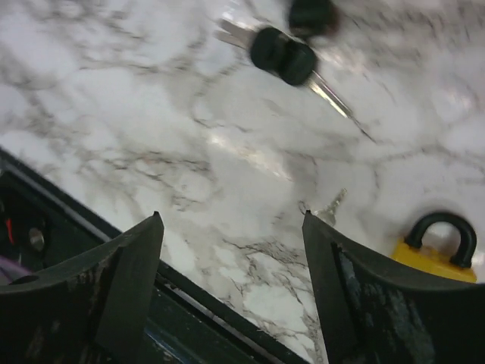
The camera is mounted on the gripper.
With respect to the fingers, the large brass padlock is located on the right.
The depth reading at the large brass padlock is 0.18 m.
